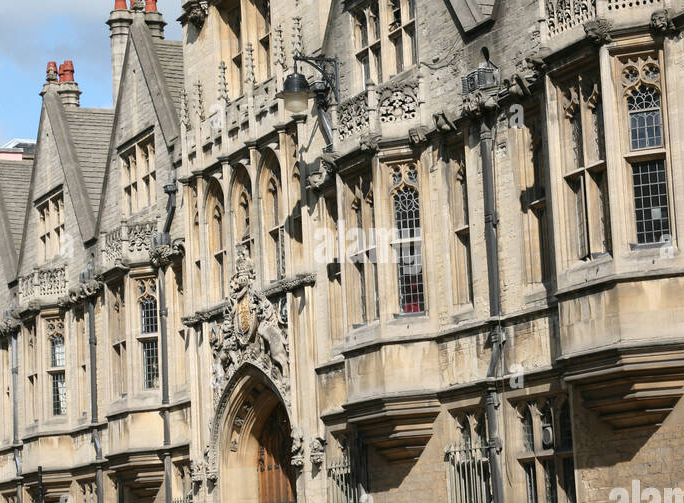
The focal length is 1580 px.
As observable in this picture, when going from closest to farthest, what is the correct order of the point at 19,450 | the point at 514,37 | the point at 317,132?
1. the point at 514,37
2. the point at 317,132
3. the point at 19,450

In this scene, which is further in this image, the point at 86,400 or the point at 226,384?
the point at 86,400

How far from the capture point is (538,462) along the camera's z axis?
24.0 m

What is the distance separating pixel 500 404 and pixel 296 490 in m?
7.43

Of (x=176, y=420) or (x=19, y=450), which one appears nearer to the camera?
(x=176, y=420)

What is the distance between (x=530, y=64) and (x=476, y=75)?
198 cm

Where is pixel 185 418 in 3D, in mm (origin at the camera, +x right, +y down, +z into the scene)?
(-3557, 3797, 35974)

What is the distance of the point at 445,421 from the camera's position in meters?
26.1

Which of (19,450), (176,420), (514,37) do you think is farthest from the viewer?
(19,450)

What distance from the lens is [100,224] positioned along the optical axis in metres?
41.6

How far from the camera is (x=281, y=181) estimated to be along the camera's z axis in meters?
31.8

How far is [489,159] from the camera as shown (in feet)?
81.6

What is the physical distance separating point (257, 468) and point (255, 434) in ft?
2.44

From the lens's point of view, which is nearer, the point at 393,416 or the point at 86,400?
the point at 393,416

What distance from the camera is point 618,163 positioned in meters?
21.3

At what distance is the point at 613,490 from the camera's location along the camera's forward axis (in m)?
21.8

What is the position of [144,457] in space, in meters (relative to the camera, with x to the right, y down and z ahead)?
(-4.60, 4.80, 36.87)

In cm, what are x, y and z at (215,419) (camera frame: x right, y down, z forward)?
(-272, 361, 3396)

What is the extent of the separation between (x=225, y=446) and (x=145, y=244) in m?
6.75

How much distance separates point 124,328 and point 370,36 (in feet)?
44.0

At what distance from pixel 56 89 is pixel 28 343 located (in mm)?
7817

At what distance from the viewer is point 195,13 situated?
36.3m

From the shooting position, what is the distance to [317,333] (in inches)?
1190
